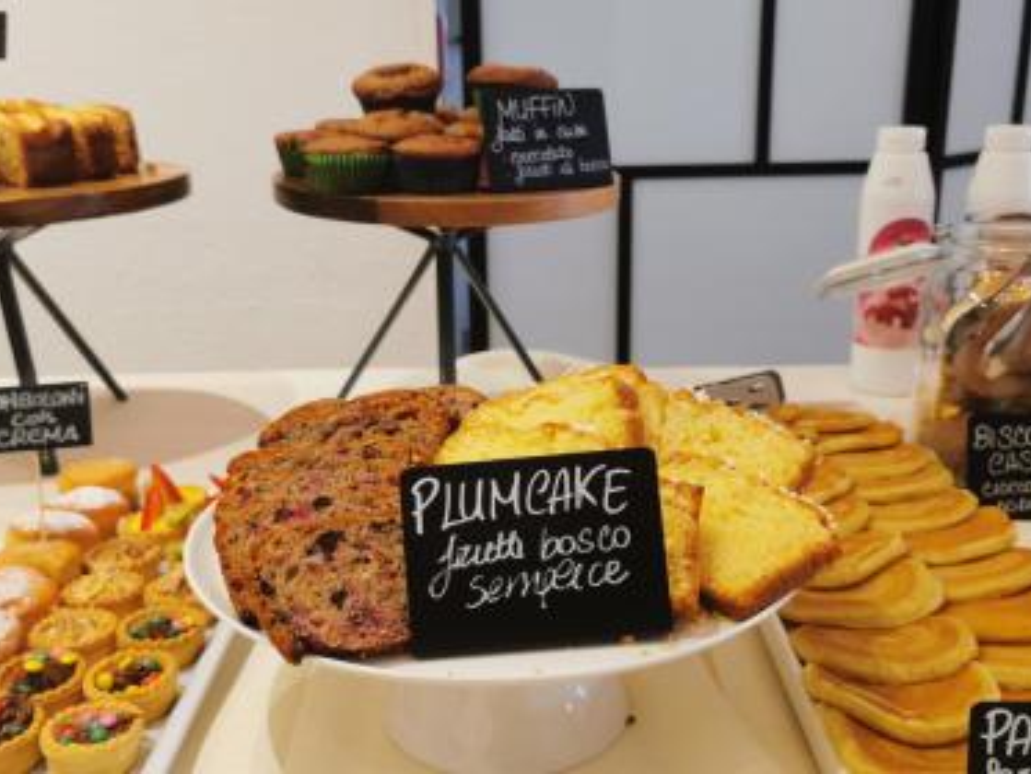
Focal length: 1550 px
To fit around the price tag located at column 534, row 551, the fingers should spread 10.7 centimeters.
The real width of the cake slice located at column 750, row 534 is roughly 7.8 centimeters.
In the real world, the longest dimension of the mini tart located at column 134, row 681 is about 4.4 centimeters.
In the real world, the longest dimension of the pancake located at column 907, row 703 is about 8.5 centimeters.
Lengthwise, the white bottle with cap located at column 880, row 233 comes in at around 19.6 centimeters.
